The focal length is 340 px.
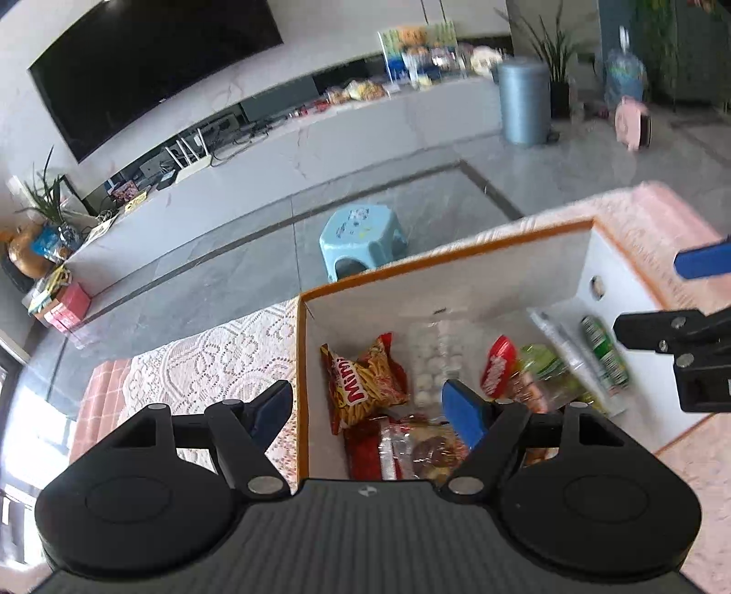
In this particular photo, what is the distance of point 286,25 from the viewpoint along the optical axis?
109.9 cm

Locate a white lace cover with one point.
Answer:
[218, 356]

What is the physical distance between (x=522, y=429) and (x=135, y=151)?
1.925 metres

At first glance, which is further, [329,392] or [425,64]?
[425,64]

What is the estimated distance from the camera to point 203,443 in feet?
0.286

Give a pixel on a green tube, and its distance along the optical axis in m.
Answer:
(602, 348), 0.269 m

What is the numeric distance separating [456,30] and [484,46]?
0.171 metres

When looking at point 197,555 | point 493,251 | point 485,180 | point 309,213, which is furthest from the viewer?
point 309,213

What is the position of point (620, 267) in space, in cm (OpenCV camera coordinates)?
(22.4, -3.4, 23.9)

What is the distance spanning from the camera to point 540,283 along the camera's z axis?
1.038 feet

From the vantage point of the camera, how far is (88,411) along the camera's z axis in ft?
1.361

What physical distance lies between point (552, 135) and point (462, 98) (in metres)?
0.456

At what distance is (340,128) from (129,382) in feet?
4.187

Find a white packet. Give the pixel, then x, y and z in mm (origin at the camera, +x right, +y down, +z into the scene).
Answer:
[567,347], at (177, 37, 264)

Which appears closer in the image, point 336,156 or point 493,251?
point 493,251

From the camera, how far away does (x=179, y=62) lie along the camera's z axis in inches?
40.21

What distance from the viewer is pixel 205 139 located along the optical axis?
137.1 cm

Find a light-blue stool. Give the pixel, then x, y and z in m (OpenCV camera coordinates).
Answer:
(363, 237), at (-0.009, -0.185, 0.922)

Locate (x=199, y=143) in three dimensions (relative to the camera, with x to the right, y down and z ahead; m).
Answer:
(-0.802, -0.777, 1.360)

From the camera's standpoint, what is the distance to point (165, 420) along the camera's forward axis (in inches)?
3.11

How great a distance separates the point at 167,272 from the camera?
4.630ft
